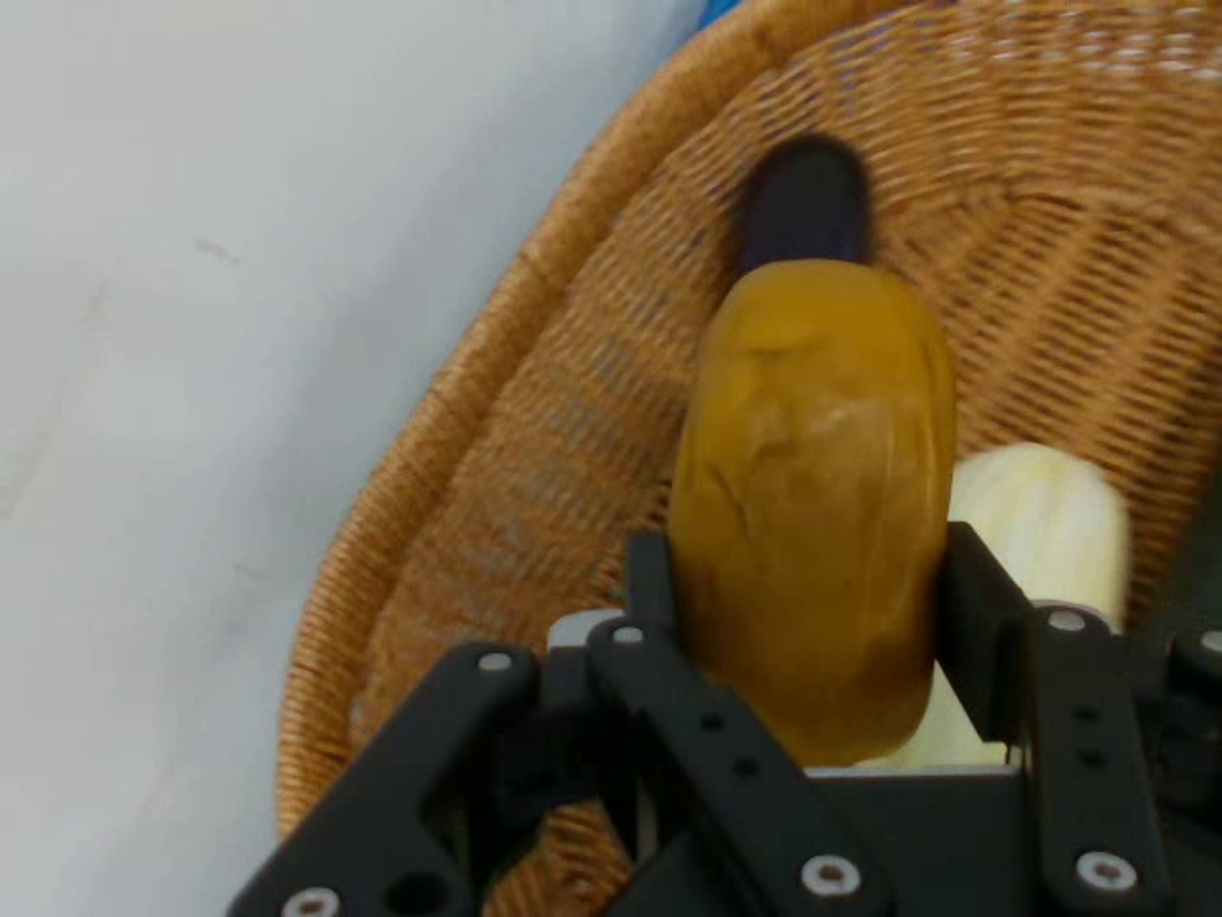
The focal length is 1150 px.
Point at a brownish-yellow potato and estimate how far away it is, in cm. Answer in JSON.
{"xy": [816, 449], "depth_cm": 16.4}
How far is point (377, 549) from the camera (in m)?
0.323
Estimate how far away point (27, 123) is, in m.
0.297
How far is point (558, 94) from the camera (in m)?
0.384
